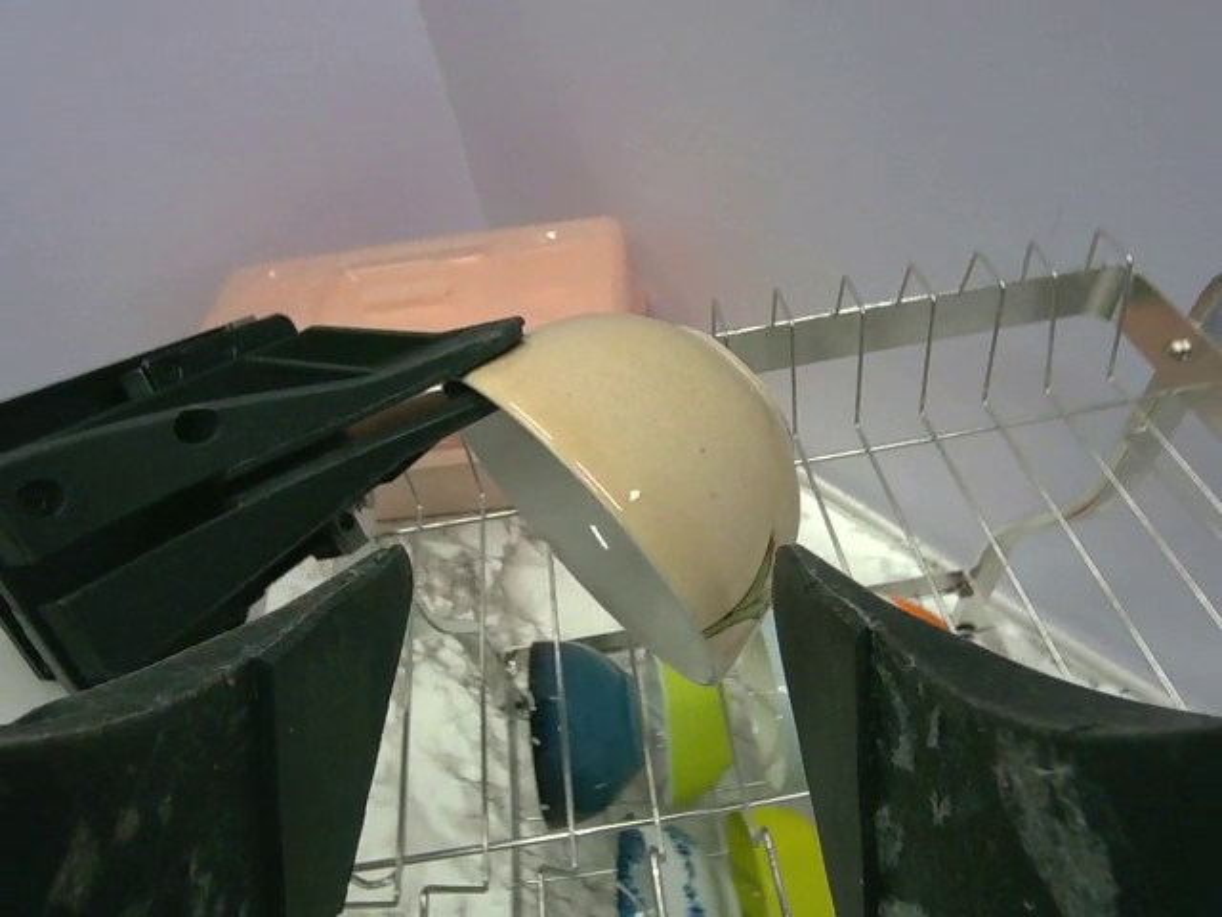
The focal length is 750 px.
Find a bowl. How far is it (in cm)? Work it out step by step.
Position in the image: (600, 711)
Edge pixels: (578, 644), (594, 814)
Span in the image = √((594 - 578)² + (814 - 644)²) = 171 px
True span ≈ 10.7 cm
Depth = focal length · true span / span in the image = 750 · 10.7 / 171 = 46.9 cm
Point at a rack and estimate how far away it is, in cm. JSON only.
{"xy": [1100, 533], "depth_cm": 53.9}
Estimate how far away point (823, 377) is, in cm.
66.1
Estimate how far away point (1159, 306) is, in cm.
32.0
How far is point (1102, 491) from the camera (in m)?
0.40
